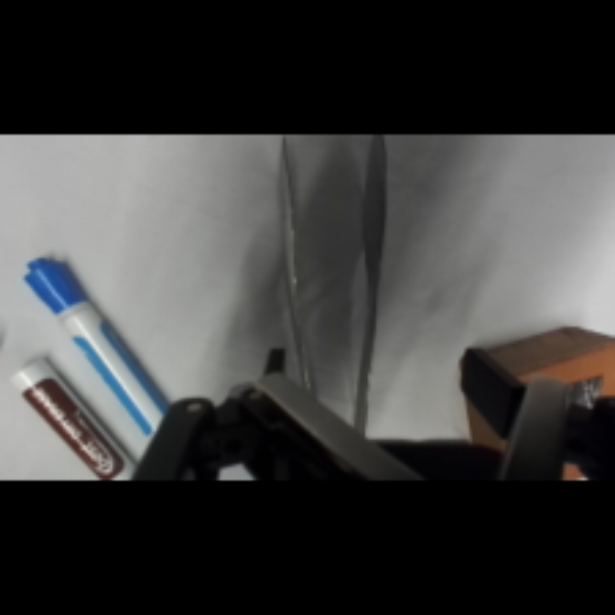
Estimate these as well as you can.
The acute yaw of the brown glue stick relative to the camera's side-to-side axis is 59 degrees.
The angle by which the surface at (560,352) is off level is 89 degrees.
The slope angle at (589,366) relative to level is 5 degrees.
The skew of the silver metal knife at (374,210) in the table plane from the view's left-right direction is 89 degrees.
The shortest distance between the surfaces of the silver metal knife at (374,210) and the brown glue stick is 14.4 cm.
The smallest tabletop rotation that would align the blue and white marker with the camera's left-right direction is 60 degrees.
